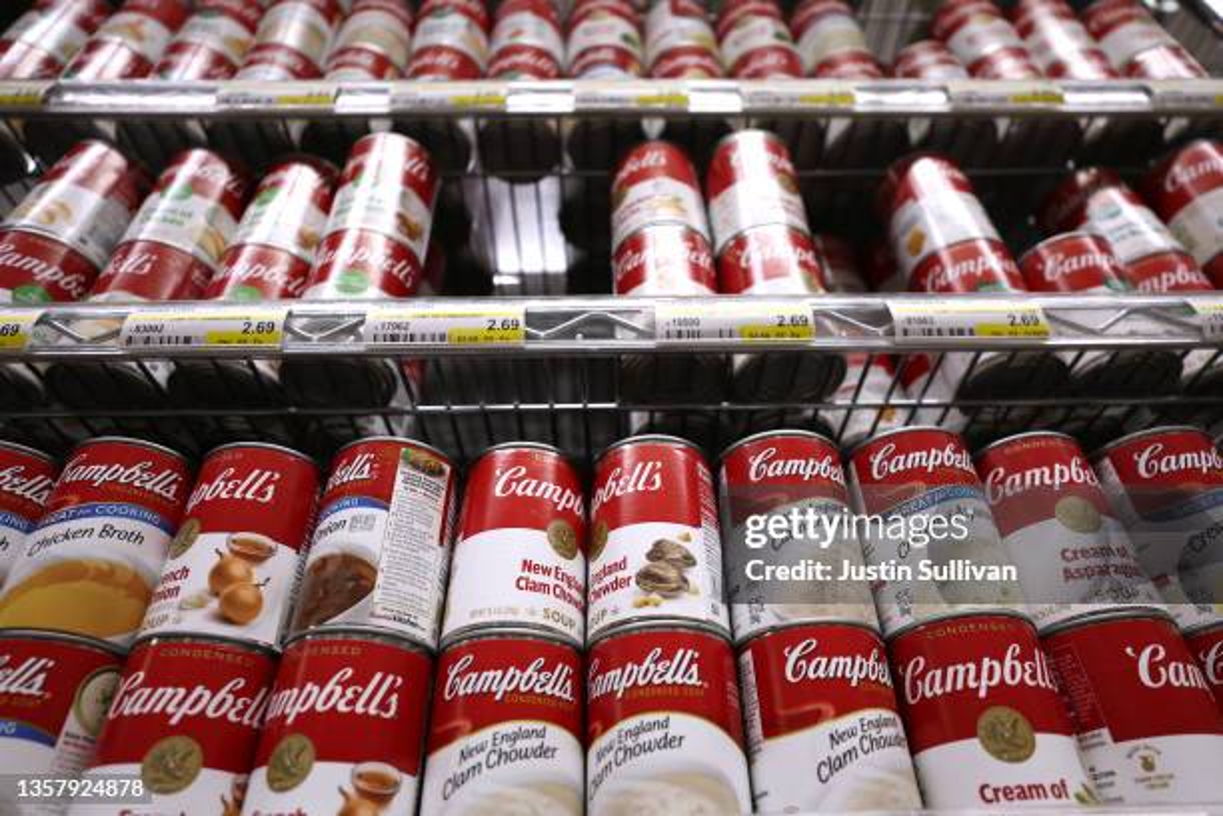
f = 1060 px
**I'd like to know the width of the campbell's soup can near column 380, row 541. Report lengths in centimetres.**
about 6.8 centimetres

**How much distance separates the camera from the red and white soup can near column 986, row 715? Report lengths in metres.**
about 0.476 metres

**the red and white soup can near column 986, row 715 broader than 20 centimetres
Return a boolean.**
false

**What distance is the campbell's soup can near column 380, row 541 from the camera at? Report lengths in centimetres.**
about 52.7 centimetres

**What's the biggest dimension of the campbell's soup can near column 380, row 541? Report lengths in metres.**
about 0.096 metres

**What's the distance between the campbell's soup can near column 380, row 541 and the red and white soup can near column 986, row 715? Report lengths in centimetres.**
about 29.6 centimetres

